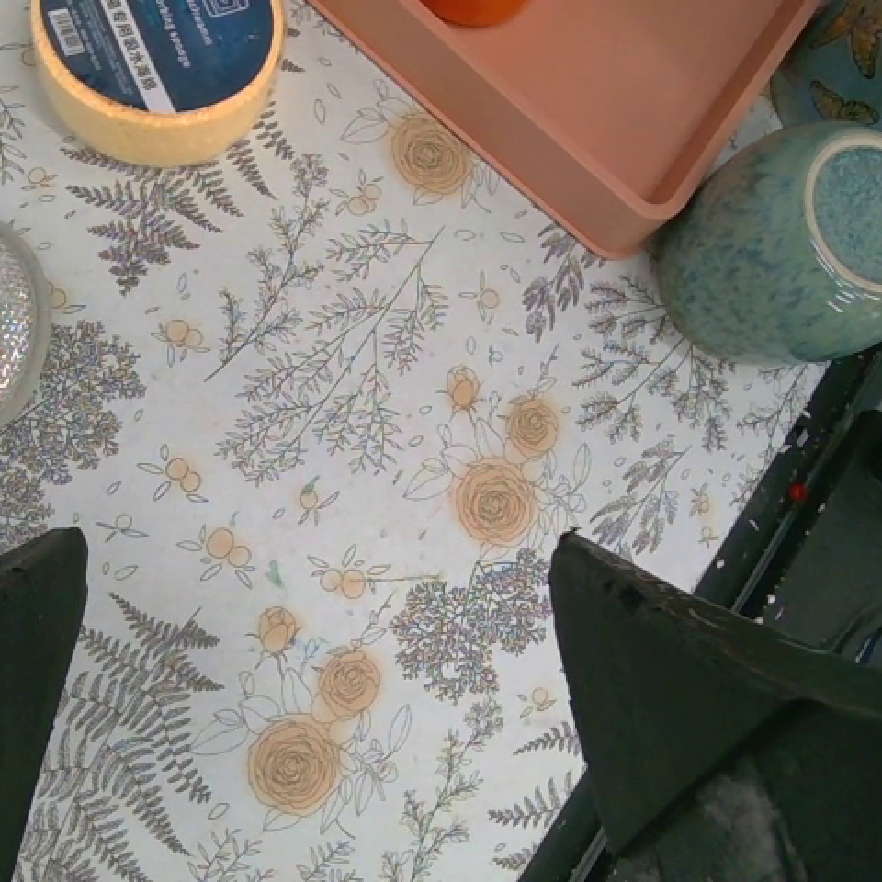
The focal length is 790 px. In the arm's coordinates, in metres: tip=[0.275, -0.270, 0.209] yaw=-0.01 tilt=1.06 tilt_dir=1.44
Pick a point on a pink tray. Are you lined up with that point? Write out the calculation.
Pink tray: at (598, 92)
Going straight down, the gripper lands at: (221, 571)
Error right in the image: about 0.177 m
Error up in the image: about 0.236 m
Image right, in the arm's axes = (cos(yaw), sin(yaw)) = (cos(-0.01), sin(-0.01)) = (1.000, -0.010)
Image up, in the arm's axes = (-sin(yaw), cos(yaw)) = (0.010, 1.000)
Move = error right * image right + error up * image up = 0.177 * (1.000, -0.010) + 0.236 * (0.010, 1.000) = (0.179, 0.234) m
New position = tip + move = (0.275, -0.270) + (0.179, 0.234) = (0.454, -0.036) m
Distance to move = sqrt(0.179^2 + 0.234^2) = 0.295 m
Lined up (within 0.02 m)? 0.295 >= 0.02, so no
